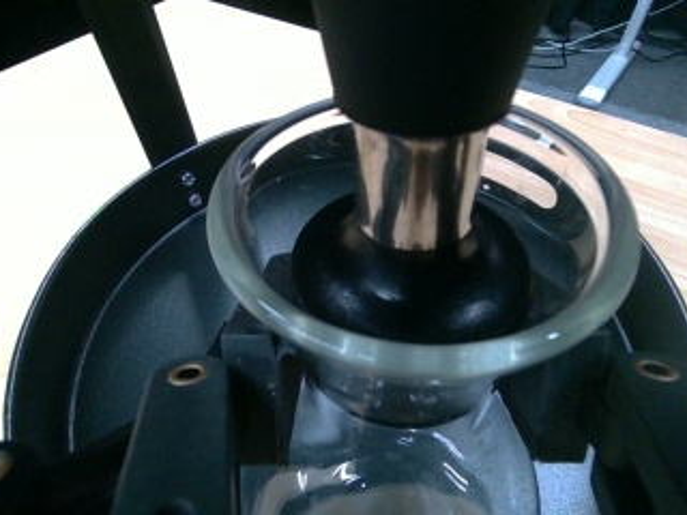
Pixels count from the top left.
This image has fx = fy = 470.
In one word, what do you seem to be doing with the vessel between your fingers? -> Grasping
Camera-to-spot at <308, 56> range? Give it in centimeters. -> 38.9
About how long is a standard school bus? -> About 10 to 12 metres
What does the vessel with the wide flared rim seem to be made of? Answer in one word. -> Glass
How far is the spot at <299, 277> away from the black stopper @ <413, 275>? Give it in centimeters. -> 2.0
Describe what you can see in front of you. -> A clear vessel with a wide flared rim sits between my dark gripper fingers, with a rounded black piece with a shiny metallic neck at its mouth. Around and beneath it is a round black tray with a raised edge and a slot in its side. The tray is on a light wooden surface, with grey floor and some cables in the background.
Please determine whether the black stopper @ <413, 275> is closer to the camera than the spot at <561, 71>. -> Yes
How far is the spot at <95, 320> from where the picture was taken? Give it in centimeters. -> 21.4
